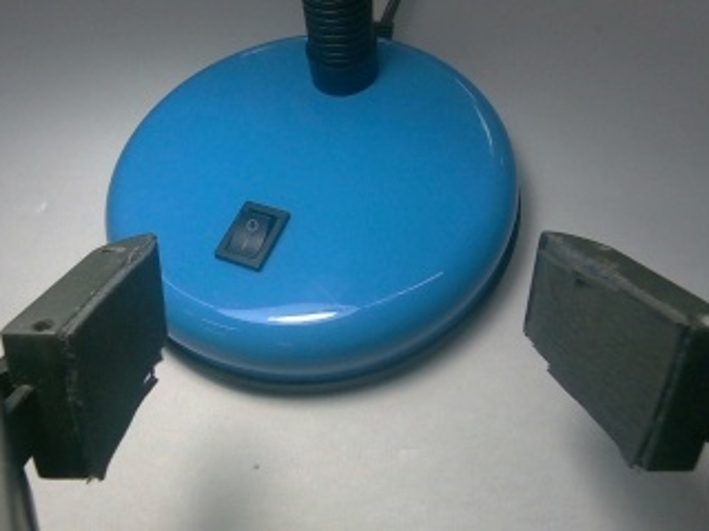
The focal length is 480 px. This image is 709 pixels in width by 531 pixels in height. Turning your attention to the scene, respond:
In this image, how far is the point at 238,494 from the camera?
128mm

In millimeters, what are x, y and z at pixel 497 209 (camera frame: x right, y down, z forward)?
(42, -17, 146)

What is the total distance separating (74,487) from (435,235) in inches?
4.94

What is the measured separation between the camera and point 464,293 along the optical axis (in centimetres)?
13.8

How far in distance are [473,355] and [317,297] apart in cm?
5.0

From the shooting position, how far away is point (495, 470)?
0.425 ft

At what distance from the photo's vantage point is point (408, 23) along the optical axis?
22.9 cm

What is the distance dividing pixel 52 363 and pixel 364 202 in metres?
0.100

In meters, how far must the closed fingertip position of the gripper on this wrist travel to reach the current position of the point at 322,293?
0.021

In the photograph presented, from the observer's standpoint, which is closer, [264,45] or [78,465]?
[78,465]

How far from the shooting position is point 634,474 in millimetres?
128

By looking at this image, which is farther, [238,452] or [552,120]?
[552,120]

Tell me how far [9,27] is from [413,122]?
0.246m

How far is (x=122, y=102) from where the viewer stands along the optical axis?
8.35 inches

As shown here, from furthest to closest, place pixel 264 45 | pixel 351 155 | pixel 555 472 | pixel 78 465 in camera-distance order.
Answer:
pixel 264 45 → pixel 351 155 → pixel 555 472 → pixel 78 465

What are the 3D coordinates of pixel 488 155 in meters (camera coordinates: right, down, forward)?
(0.041, -0.034, 0.154)

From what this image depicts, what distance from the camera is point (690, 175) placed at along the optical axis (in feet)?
0.577

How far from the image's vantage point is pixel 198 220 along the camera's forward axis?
0.145 meters

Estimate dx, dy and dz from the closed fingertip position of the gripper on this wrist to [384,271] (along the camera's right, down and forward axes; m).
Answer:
(0.009, -0.005, 0.022)

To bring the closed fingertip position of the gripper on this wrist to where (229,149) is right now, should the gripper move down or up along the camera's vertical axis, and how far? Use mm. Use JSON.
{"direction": "up", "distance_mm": 45}

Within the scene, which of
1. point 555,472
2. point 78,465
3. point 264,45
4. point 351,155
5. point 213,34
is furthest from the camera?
point 213,34

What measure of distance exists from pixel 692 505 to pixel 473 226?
3.40 inches

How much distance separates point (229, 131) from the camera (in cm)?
16.2

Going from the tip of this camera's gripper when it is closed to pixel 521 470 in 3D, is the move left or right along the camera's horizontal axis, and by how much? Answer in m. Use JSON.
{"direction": "right", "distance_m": 0.045}

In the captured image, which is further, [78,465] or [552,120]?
[552,120]

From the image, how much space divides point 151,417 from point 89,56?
193 mm

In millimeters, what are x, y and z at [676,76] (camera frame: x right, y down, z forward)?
(127, -75, 202)
